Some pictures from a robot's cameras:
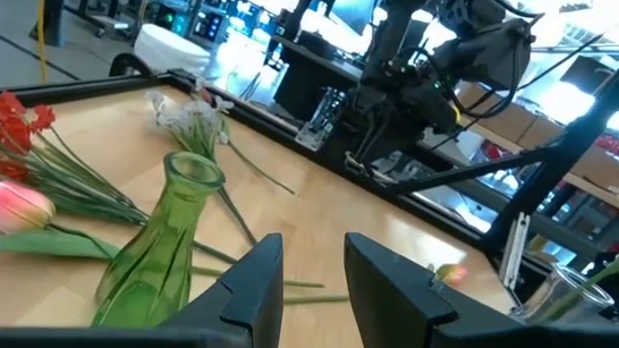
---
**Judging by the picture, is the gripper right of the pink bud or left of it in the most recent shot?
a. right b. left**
a. right

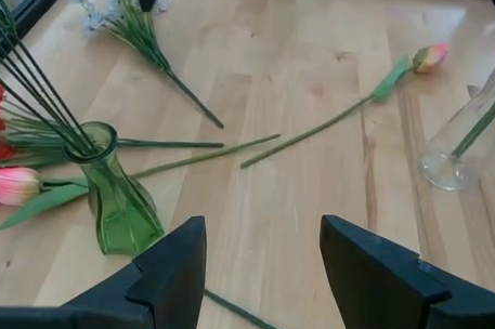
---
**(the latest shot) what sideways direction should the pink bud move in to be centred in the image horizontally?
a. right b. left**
a. right

